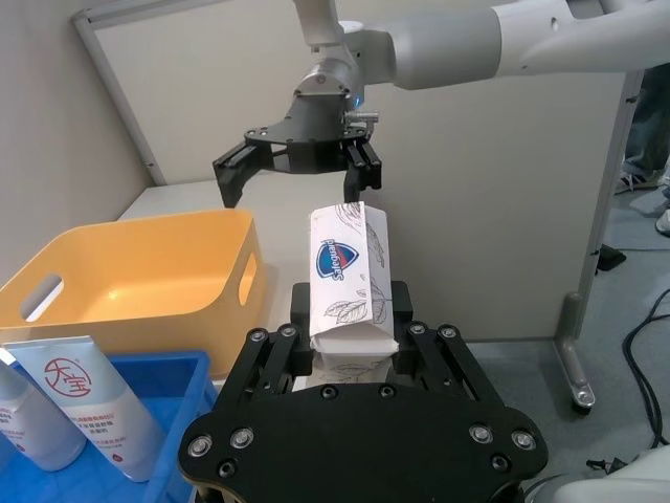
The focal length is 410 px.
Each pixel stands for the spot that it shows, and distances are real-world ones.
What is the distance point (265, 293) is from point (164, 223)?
16.4 centimetres

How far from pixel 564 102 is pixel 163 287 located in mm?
778

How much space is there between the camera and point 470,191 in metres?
0.898

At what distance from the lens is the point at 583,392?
1103mm

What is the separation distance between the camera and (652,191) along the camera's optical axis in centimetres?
192.7

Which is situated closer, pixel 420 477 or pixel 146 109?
pixel 420 477

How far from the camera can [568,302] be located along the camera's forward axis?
3.601 ft

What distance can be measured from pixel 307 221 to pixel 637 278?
1.428 m

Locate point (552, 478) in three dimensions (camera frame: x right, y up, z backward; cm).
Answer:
(52.5, -54.4, -98.1)

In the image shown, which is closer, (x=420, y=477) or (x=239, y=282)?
(x=420, y=477)

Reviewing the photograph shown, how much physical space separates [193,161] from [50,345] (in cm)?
63.5

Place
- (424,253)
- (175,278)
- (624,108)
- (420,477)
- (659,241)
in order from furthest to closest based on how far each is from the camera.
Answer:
(659,241) → (424,253) → (624,108) → (175,278) → (420,477)

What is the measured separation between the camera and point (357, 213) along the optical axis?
17.0 cm

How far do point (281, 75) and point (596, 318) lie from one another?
1298mm

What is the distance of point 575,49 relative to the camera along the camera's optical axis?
0.397m

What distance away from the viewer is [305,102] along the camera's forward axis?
347 mm

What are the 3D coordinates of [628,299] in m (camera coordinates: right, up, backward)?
(1.040, -0.166, -1.440)

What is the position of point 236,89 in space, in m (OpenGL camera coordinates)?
(-0.186, 0.308, -0.777)

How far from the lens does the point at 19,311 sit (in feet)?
1.549

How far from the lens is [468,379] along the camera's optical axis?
0.134 meters

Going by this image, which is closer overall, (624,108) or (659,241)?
(624,108)

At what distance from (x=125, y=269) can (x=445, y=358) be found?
0.534m

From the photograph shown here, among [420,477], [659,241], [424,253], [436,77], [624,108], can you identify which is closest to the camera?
[420,477]
